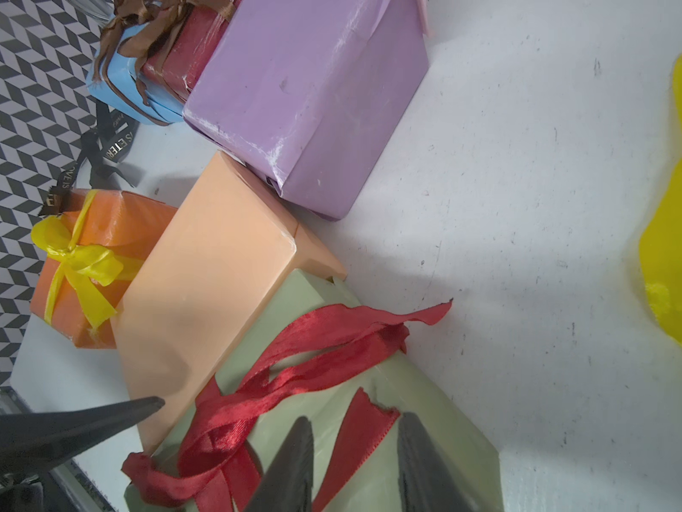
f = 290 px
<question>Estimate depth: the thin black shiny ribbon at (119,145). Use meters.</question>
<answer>Approx. 0.447 meters</answer>
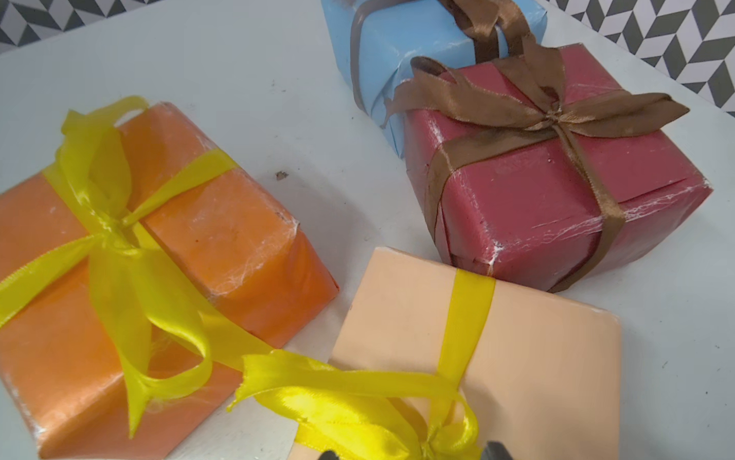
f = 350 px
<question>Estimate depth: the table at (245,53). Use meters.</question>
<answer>Approx. 0.409 meters</answer>
